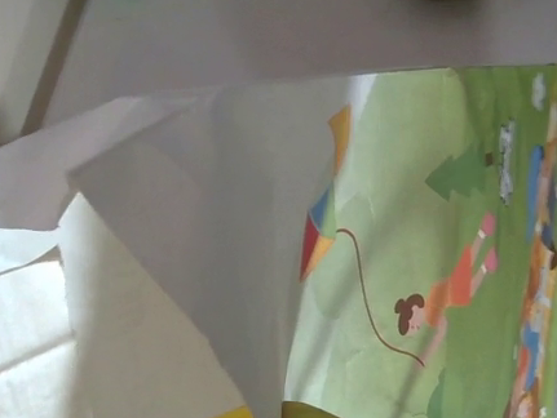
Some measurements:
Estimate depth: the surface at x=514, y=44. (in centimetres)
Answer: approximately 37.7 centimeters
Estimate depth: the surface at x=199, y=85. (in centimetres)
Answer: approximately 52.3 centimeters
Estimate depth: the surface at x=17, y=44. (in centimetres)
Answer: approximately 66.6 centimeters
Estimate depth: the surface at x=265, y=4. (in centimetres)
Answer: approximately 50.2 centimeters
